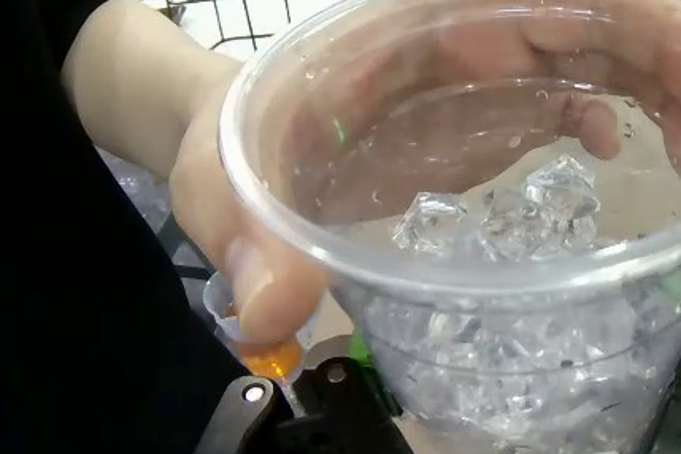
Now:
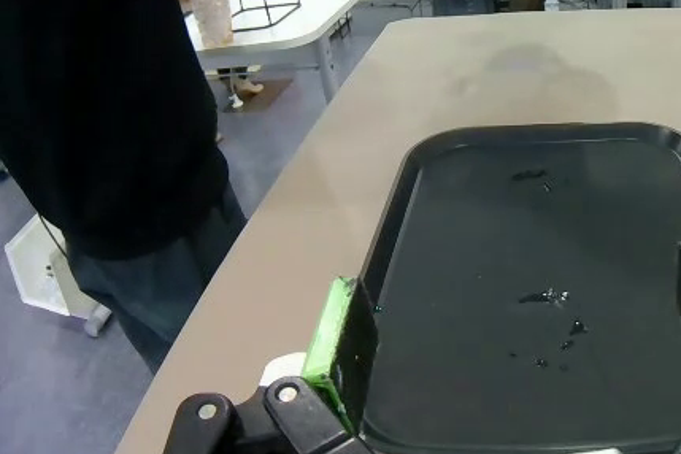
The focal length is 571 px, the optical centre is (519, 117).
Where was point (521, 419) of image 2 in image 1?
out of view
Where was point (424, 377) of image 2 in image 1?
out of view
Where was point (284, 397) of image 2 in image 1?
on the gripper
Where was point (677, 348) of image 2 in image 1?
out of view
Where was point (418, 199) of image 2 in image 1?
hidden
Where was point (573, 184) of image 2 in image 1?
out of view
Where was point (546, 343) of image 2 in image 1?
out of view
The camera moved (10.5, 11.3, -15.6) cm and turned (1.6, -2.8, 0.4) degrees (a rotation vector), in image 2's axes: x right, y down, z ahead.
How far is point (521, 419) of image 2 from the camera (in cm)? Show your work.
Same point in image 1: out of view, so can't triangulate
Estimated depth ≈ 29.0 cm
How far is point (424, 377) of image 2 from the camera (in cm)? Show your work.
Same point in image 1: out of view, so can't triangulate
Estimated depth ≈ 31.8 cm
